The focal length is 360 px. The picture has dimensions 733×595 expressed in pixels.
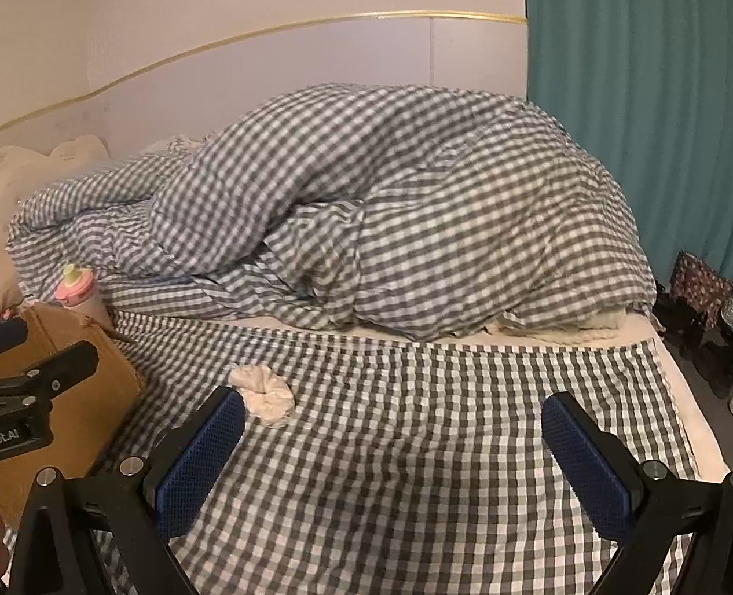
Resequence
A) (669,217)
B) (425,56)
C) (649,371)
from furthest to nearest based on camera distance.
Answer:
1. (669,217)
2. (425,56)
3. (649,371)

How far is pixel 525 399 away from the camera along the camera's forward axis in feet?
1.234

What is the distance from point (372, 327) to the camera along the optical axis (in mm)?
531

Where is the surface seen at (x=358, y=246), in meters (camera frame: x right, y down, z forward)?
(-0.011, -0.062, 0.435)

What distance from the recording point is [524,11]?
0.830 m

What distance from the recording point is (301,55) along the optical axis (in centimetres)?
107.5

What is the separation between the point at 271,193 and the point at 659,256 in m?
1.707

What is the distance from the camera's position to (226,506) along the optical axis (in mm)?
304

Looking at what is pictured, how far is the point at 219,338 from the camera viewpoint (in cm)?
53.1

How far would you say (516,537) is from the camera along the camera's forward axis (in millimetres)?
246

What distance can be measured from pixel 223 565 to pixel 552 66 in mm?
1500

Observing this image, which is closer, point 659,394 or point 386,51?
point 659,394

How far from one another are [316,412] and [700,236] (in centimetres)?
185.0

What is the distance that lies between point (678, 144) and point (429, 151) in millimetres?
1345

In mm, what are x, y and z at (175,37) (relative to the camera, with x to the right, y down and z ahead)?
(-859, -1099, 1074)

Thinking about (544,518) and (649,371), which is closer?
(544,518)

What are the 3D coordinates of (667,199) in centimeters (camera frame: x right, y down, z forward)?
(129.6, -42.3, 110.2)

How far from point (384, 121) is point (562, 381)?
404 millimetres

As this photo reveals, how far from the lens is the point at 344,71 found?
3.569 ft

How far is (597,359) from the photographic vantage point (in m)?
0.392

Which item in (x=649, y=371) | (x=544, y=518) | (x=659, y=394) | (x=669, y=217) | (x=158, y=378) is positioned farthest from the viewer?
(x=669, y=217)

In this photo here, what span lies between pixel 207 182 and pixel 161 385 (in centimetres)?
30.1

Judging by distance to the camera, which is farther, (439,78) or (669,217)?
(669,217)
